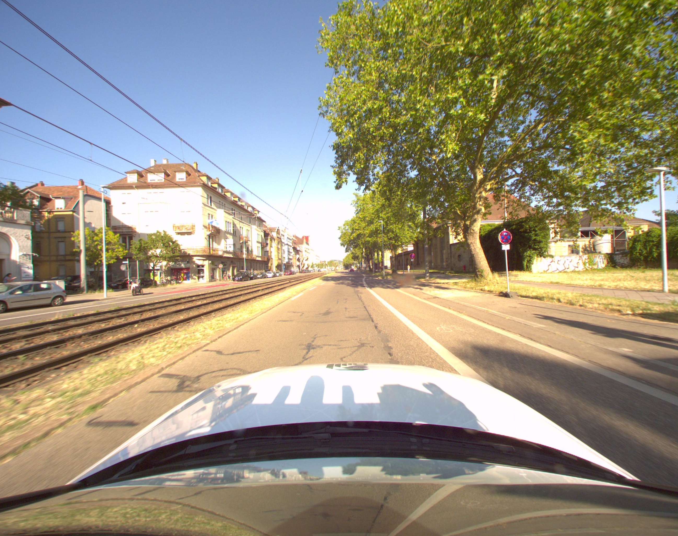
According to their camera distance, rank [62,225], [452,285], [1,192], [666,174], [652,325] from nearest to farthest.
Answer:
[652,325]
[666,174]
[452,285]
[1,192]
[62,225]

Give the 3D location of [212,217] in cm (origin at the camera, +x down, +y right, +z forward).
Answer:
(-852, -2183, 4416)

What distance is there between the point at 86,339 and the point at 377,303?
916 centimetres

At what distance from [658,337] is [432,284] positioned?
15793 millimetres

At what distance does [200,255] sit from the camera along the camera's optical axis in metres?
40.5

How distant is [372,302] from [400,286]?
34.3ft

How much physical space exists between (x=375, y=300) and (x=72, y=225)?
53397mm

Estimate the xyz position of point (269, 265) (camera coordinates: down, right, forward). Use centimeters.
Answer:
(-71, -2143, 7874)

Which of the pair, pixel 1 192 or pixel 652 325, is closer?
pixel 652 325

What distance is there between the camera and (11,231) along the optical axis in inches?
750

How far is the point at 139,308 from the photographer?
11896mm

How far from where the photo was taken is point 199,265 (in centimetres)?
4156

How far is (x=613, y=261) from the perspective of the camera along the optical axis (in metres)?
27.2

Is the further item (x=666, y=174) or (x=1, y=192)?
(x=1, y=192)

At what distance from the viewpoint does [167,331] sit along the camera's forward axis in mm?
6897

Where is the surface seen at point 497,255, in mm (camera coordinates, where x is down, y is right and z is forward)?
(-1438, 18650, 29461)

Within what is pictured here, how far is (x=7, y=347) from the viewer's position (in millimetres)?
5944

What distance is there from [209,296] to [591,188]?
26.6 metres

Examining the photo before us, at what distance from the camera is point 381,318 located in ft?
25.2

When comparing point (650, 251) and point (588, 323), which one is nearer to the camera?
point (588, 323)

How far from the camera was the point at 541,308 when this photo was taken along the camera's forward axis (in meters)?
8.12

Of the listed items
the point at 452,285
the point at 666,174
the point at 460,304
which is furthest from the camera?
the point at 452,285

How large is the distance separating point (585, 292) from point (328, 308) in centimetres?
1055
